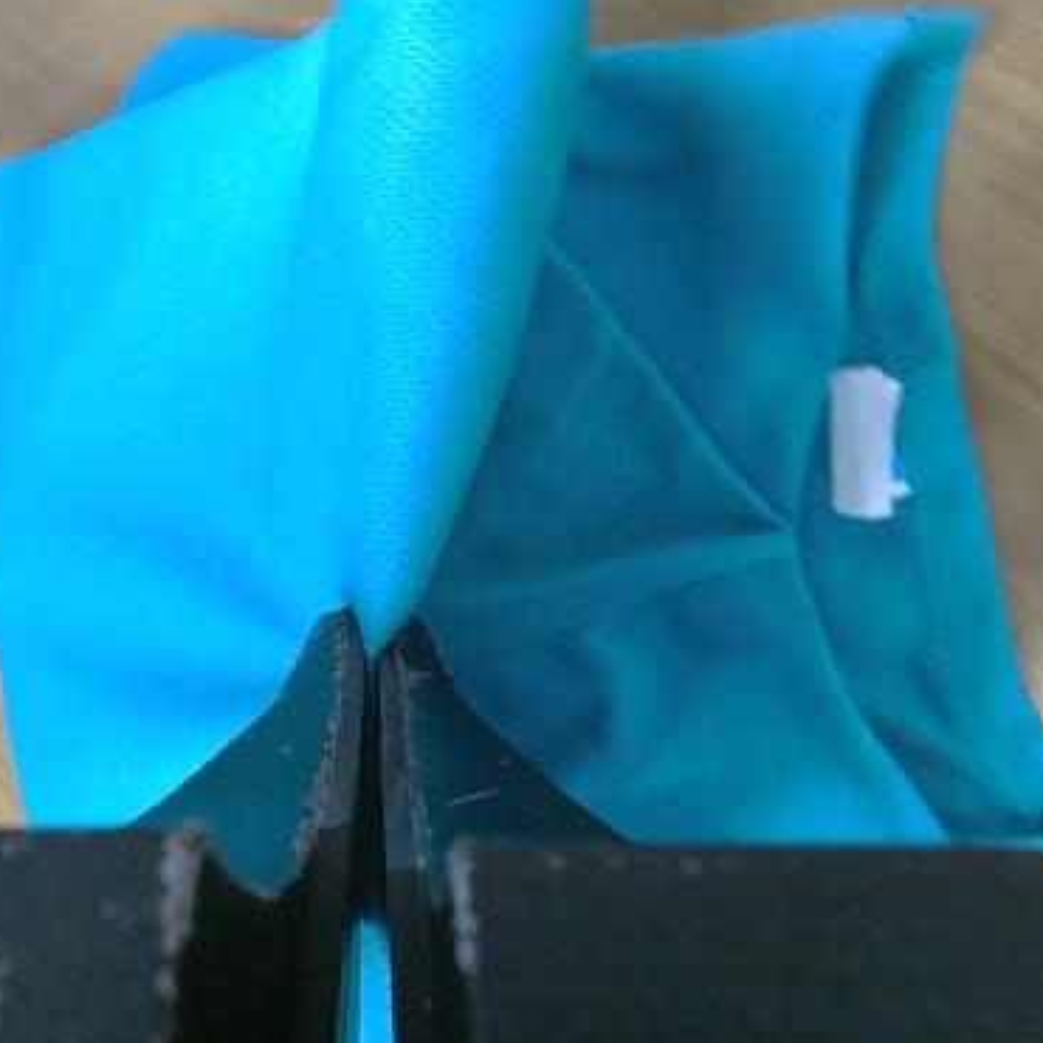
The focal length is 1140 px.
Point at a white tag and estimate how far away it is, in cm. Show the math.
Location: (866, 396)
Edges: (864, 367), (870, 519)
Size in pixels = sqrt((870 - 864)^2 + (519 - 367)^2) = 152 px
True size ≈ 3.1 cm
Distance from the camera = focal length * true size / size in pixels = 1140 * 3.1 / 152 = 23.2 cm
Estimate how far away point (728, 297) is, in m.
0.24
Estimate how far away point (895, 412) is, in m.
0.23
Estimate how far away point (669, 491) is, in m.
0.24
